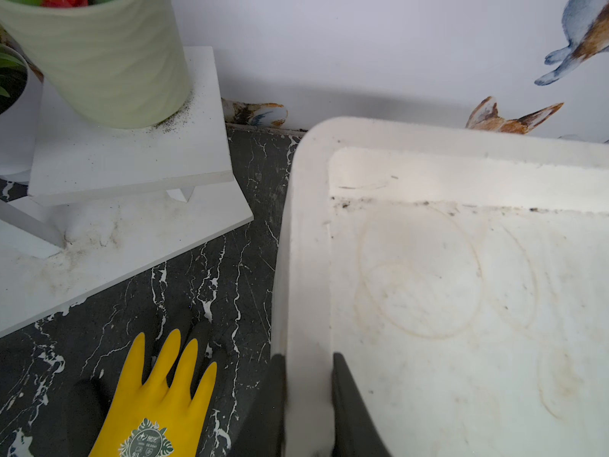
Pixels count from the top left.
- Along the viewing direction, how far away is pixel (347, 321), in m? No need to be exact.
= 0.11
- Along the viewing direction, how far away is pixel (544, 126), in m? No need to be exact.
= 0.45
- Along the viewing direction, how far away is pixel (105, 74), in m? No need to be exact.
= 0.16
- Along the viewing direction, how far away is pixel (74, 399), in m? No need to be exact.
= 0.27
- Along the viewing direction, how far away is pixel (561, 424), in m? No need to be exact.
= 0.11
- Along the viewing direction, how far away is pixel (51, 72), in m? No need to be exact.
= 0.16
